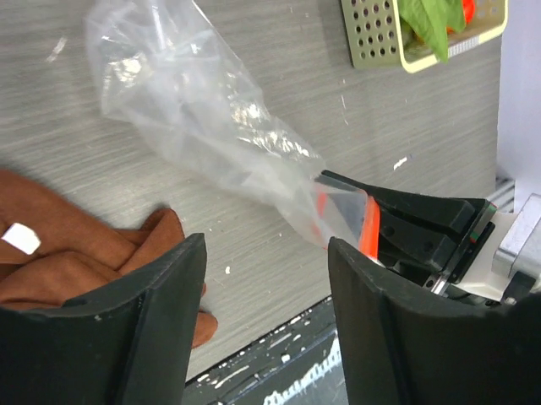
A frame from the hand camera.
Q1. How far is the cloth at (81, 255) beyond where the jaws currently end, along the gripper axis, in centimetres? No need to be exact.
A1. Looking down the gripper's axis, the fingertips are behind the cloth by 7 cm.

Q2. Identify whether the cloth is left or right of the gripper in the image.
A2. Measured against the claw, the cloth lies left.

